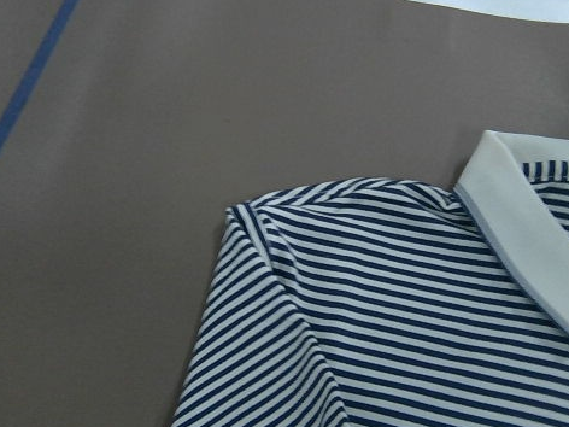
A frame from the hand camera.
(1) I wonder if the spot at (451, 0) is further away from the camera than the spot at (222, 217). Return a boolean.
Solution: True
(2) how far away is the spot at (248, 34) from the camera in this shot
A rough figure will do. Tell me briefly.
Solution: Approximately 35 cm.
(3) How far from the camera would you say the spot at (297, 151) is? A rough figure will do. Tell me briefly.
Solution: Looks like 31 cm.
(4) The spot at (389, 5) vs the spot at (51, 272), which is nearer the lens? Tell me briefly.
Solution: The spot at (51, 272) is closest.
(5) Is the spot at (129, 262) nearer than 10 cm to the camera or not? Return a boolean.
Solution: False
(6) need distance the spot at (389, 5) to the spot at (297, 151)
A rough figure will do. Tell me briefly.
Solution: About 13 cm.
